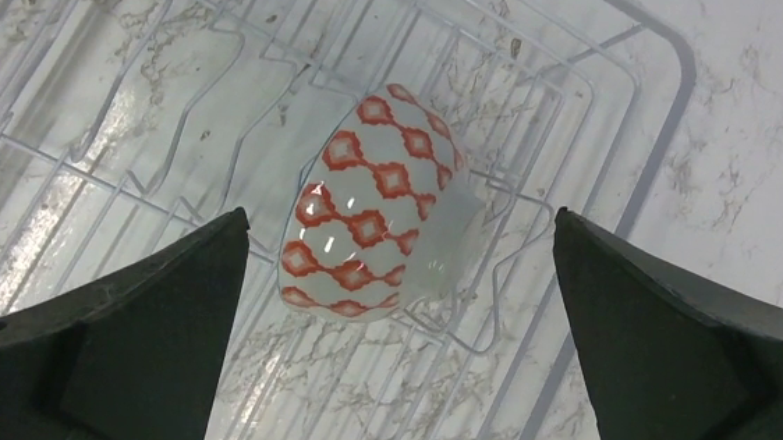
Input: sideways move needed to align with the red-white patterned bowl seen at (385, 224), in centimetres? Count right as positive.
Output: -0.6
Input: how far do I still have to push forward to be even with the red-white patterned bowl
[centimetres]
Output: 3.3
